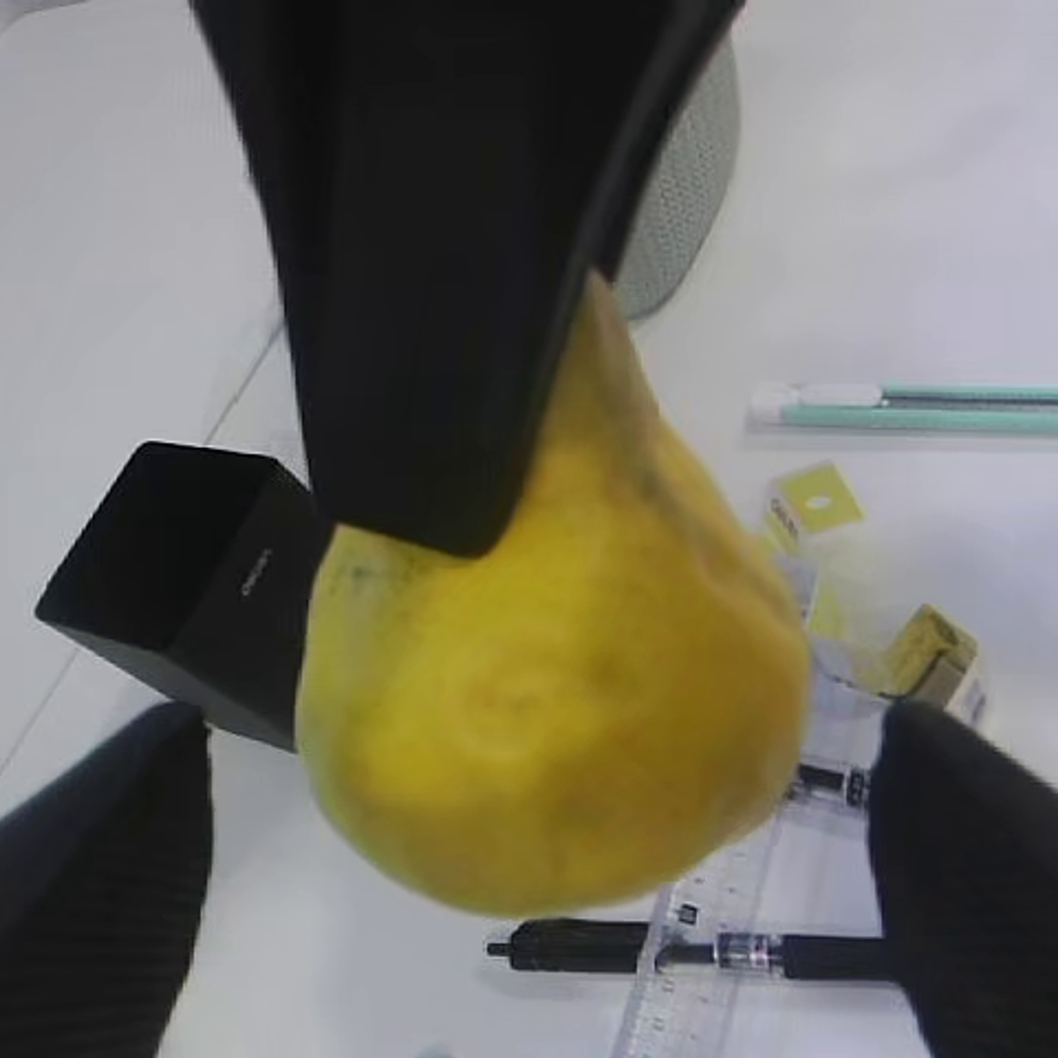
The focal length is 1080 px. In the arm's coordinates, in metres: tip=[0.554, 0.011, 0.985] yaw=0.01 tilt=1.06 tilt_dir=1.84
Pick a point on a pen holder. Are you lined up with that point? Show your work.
Pen holder: at (190, 587)
Going straight down, the gripper lands at: (539, 779)
Offset right in the image ≈ -0.177 m
Offset up in the image ≈ 0.136 m
Image right, in the arm's axes = (cos(yaw), sin(yaw)) = (cos(0.01), sin(0.01)) = (1.000, 0.010)
Image up, in the arm's axes = (-sin(yaw), cos(yaw)) = (-0.010, 1.000)
Move = offset right × image right + offset up × image up = -0.177 × (1.000, 0.010) + 0.136 × (-0.010, 1.000) = (-0.178, 0.134) m
New position = tip + move = (0.554, 0.011) + (-0.178, 0.134) = (0.376, 0.145) m
Length of the move = √((-0.178)² + 0.134²) = 0.223 m
Lined up (within 0.02 m)? 0.223 ≥ 0.02, so no
